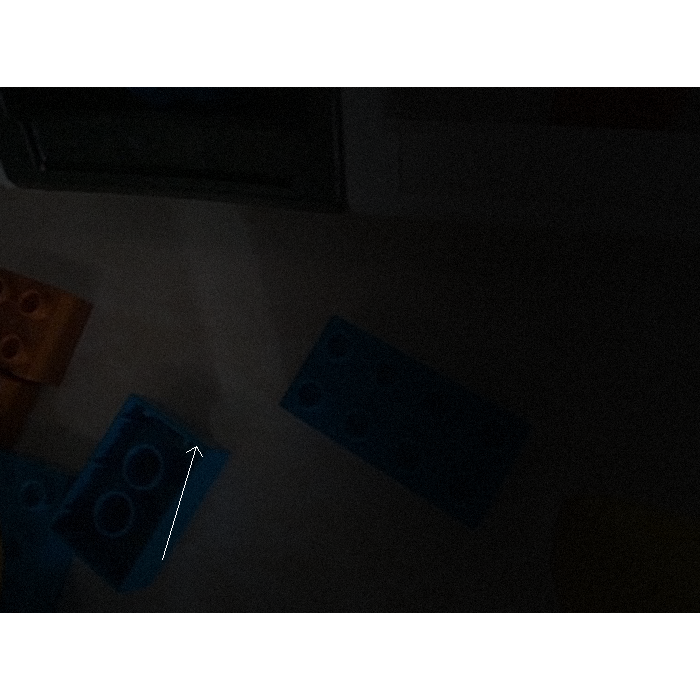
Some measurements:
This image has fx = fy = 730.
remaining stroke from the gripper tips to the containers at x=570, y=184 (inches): 4
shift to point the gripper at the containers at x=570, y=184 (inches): right 3; up 0
